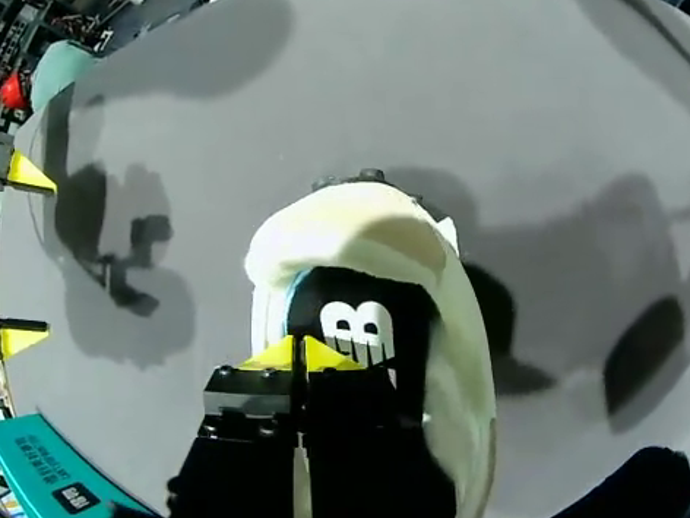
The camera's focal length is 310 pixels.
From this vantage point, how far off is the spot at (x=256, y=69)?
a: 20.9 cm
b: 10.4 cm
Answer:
a
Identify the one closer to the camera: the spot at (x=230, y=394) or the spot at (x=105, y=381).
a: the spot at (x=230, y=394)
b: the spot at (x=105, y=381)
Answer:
a
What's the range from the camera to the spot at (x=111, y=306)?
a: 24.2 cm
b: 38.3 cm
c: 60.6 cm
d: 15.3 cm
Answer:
a
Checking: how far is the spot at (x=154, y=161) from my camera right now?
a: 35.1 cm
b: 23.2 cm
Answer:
b
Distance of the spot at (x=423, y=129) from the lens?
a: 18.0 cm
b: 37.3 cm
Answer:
a
